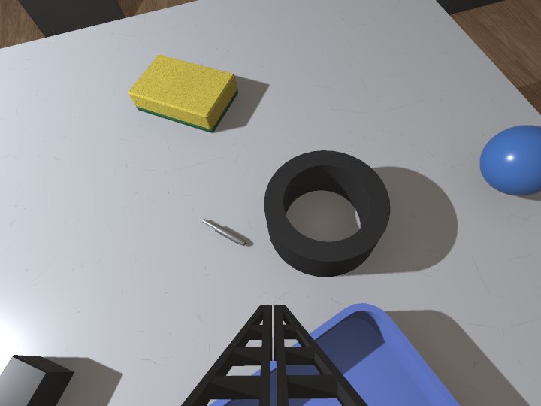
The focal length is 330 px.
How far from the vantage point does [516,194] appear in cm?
30.8

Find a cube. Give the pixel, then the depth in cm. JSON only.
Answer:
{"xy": [32, 382], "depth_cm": 25.1}

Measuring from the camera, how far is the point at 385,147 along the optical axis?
0.371 metres

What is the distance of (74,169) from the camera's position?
38.6 cm

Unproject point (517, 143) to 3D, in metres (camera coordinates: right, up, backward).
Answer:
(0.218, 0.053, -0.290)

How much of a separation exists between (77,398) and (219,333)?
0.127 m

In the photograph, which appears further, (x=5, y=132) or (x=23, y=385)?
(x=5, y=132)

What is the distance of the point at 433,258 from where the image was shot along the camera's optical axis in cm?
31.0

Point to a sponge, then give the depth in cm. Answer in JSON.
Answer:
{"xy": [185, 92], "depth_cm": 38.9}

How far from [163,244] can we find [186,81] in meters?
0.199

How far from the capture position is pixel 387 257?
1.028 feet

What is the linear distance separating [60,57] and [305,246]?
1.532ft

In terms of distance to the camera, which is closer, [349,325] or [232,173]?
[349,325]

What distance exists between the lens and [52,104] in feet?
1.438

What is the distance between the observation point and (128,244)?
0.337 meters

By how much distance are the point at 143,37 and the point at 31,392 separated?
45.6cm

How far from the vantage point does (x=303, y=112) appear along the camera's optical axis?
0.403 m

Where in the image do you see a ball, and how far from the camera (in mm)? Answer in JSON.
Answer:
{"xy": [513, 161], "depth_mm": 290}

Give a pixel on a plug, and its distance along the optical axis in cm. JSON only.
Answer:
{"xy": [225, 233], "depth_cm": 32.8}

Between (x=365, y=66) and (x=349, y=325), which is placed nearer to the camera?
(x=349, y=325)

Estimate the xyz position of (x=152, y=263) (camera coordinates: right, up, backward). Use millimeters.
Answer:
(-117, -60, -326)
